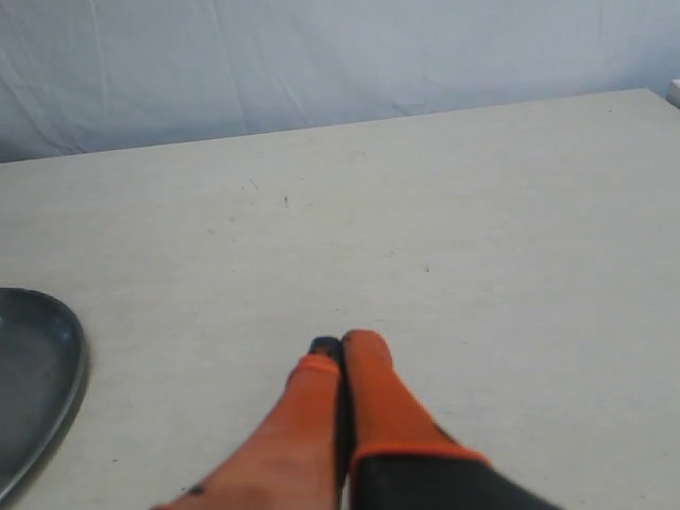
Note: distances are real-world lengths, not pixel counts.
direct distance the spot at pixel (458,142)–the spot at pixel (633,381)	306 mm.
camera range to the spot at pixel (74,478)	289 mm.
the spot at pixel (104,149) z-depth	658 mm.
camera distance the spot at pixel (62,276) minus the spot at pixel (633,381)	148 mm.
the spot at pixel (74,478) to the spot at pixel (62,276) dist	199 mm.
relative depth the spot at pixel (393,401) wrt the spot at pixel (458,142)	-453 mm.
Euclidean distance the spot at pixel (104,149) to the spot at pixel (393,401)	660 mm.
